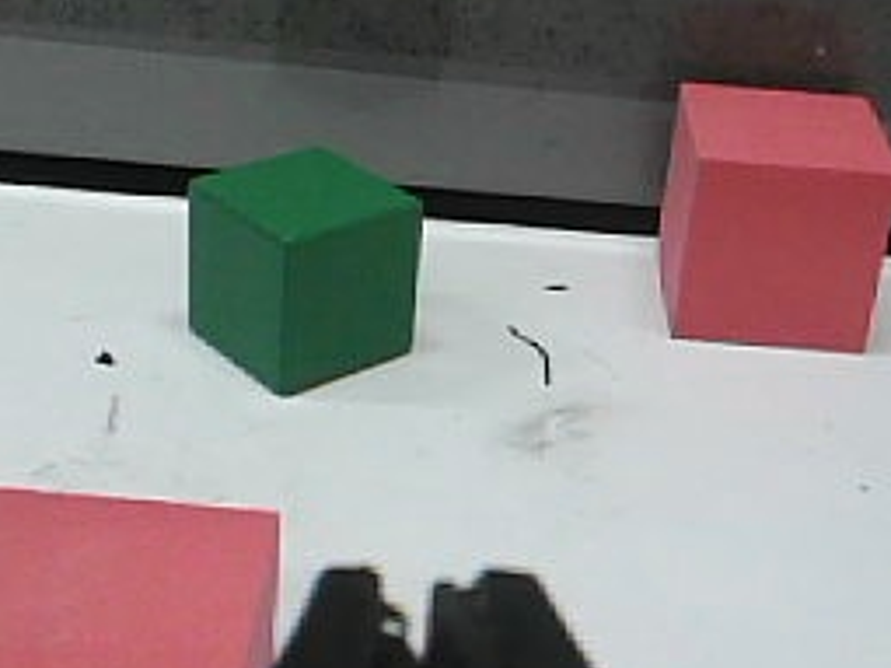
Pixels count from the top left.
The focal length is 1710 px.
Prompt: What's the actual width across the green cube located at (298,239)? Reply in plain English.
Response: I'd estimate 0.065 metres.

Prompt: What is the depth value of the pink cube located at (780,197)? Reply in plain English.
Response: 0.497 metres or so.

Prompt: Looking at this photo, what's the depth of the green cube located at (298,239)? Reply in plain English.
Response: Maybe 0.455 metres.

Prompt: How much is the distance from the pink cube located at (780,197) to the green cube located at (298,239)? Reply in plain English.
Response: I get 0.143 metres.

